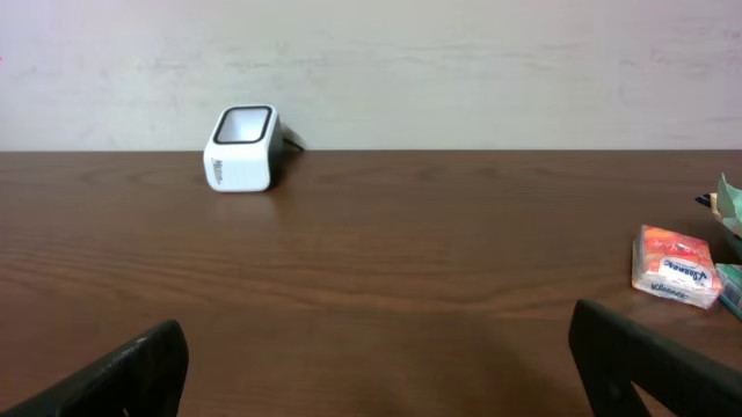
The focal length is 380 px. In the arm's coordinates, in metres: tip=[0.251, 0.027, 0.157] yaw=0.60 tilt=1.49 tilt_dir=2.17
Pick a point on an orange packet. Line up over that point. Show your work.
Orange packet: at (671, 266)
Where the gripper would land: below the image
Gap right in the image ≈ 0.248 m
Gap up in the image ≈ 0.183 m
Image right, in the arm's axes = (cos(yaw), sin(yaw)) = (cos(0.60), sin(0.60)) = (0.825, 0.565)
Image up, in the arm's axes = (-sin(yaw), cos(yaw)) = (-0.565, 0.825)
Move = gap right · image right + gap up · image up = 0.248 · (0.825, 0.565) + 0.183 · (-0.565, 0.825) = (0.101, 0.291) m
Goal = tip + move = (0.251, 0.027) + (0.101, 0.291) = (0.352, 0.318) m
Distance to move = √(0.101² + 0.291²) = 0.308 m
Lined up before moving (within 0.02 m)? 0.308 ≥ 0.02, so no
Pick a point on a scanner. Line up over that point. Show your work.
Scanner: at (242, 147)
Where the gripper would land: below the image
Gap right in the image ≈ -0.168 m
Gap up in the image ≈ 0.399 m
Image right, in the arm's axes = (cos(yaw), sin(yaw)) = (cos(0.60), sin(0.60)) = (0.825, 0.565)
Image up, in the arm's axes = (-sin(yaw), cos(yaw)) = (-0.565, 0.825)
Move = gap right · image right + gap up · image up = -0.168 · (0.825, 0.565) + 0.399 · (-0.565, 0.825) = (-0.364, 0.234) m
Goal = tip + move = (0.251, 0.027) + (-0.364, 0.234) = (-0.113, 0.261) m
Distance to move = √((-0.364)² + 0.234²) = 0.433 m
Lined up before moving (within 0.02 m)? 0.433 ≥ 0.02, so no
